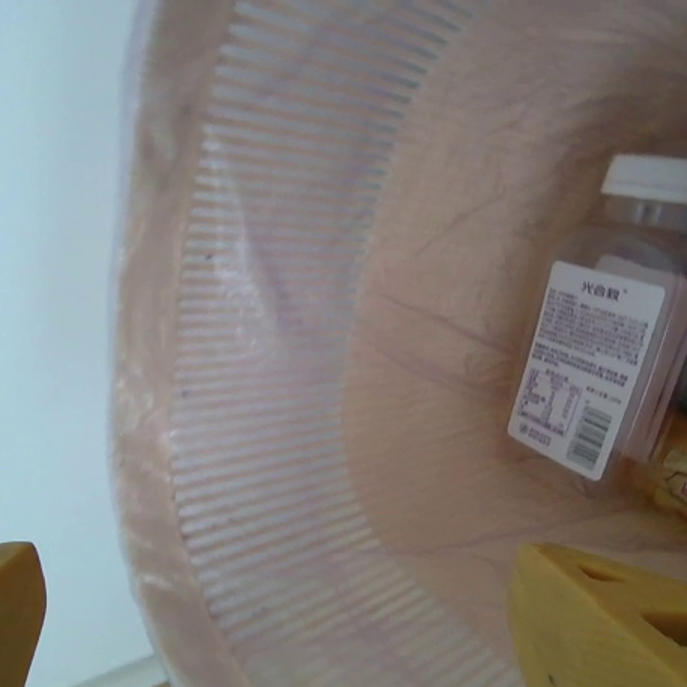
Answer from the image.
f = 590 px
If a curtain were drawn across the photo starting from the right edge, would the white-cap bottle at pixel (630, 284) be hidden before the centre is?
=> Yes
When packing items in order from the camera's right side to its left side, would the gripper be packed before the white-cap bottle at pixel (630, 284)?
=> No
